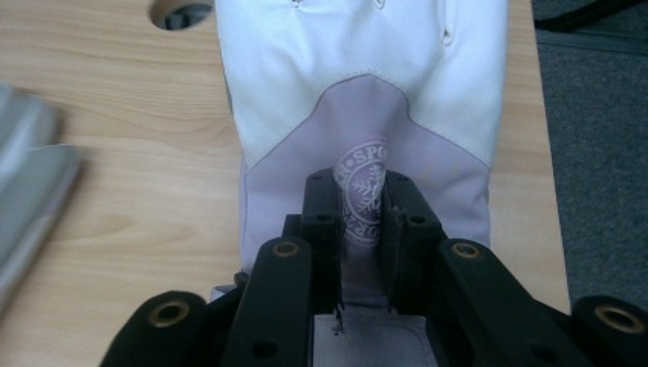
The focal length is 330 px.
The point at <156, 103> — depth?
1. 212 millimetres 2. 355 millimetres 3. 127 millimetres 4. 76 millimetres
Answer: 1
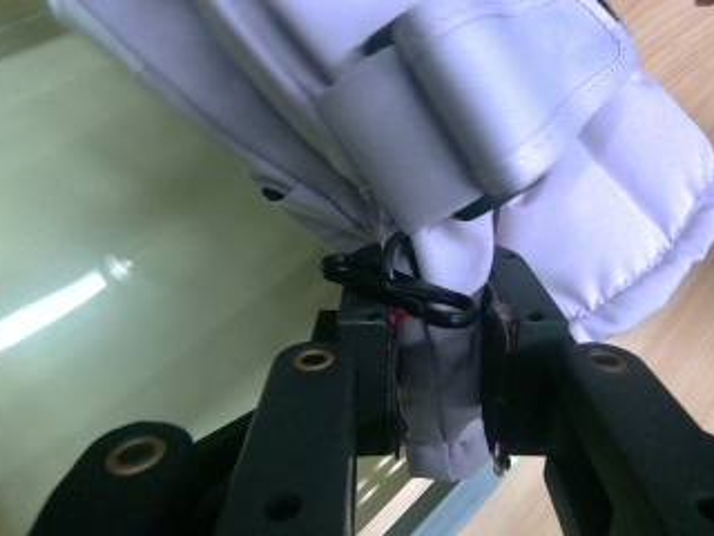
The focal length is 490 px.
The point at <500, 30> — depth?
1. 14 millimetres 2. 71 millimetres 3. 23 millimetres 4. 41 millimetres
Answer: 2
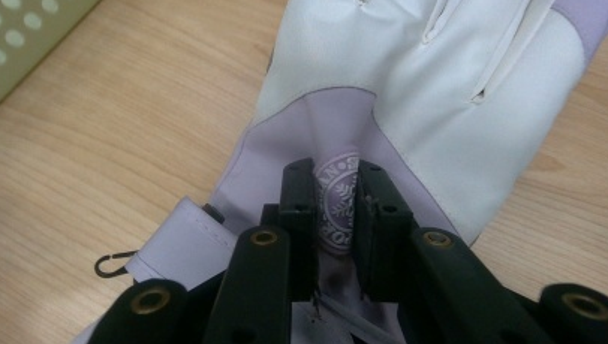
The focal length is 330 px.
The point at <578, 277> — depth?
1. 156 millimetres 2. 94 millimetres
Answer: 1
